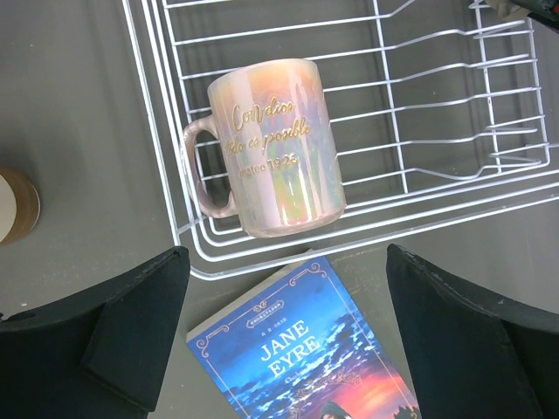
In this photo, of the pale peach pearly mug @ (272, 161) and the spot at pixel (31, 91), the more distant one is the spot at pixel (31, 91).
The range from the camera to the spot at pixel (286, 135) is 0.227 m.
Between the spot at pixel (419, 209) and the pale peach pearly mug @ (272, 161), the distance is 0.205 m.
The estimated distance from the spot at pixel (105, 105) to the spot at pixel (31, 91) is 0.060 m.
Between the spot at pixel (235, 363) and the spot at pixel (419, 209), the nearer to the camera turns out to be the spot at pixel (235, 363).
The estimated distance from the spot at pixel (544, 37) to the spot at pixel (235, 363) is 0.479 m.
